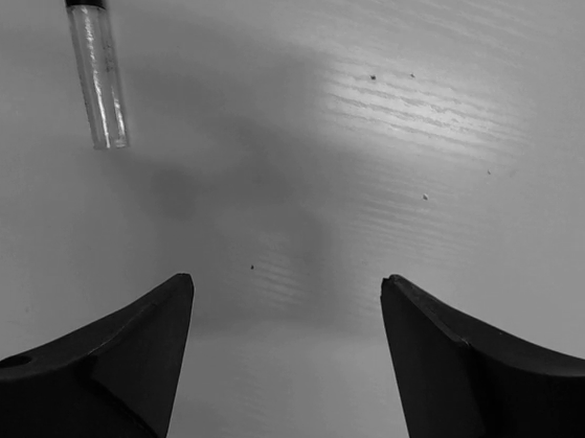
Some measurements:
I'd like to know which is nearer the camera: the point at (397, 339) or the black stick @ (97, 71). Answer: point at (397, 339)
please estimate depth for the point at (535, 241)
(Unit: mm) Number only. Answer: 197
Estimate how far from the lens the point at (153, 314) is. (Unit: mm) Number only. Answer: 108
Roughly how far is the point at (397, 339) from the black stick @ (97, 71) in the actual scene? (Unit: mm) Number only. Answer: 154
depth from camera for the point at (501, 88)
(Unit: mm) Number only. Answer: 177
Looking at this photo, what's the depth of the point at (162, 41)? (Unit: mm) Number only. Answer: 173
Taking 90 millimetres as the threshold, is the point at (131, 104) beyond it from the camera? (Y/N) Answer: Y.
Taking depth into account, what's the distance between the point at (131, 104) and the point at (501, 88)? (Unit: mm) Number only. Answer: 161
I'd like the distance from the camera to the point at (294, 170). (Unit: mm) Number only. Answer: 188
